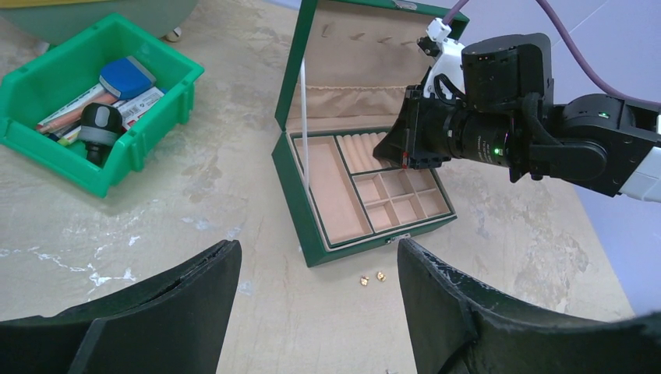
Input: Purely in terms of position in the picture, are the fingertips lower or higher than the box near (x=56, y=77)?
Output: Lower.
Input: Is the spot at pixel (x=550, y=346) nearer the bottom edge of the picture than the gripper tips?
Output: Yes.
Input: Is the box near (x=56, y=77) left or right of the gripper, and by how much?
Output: 11.3 inches to the left.
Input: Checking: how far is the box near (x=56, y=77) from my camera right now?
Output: 13.8 inches.
